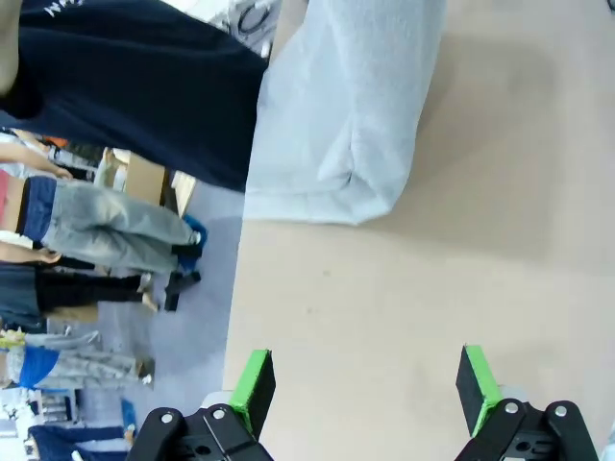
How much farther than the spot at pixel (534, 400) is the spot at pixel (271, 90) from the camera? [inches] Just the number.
11.7
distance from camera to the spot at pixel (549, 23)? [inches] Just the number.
11.7
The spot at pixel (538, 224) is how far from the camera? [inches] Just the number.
12.1
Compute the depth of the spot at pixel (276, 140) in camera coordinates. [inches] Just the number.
22.0
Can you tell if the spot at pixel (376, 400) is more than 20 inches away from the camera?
Nope
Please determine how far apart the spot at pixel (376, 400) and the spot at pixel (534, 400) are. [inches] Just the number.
7.6
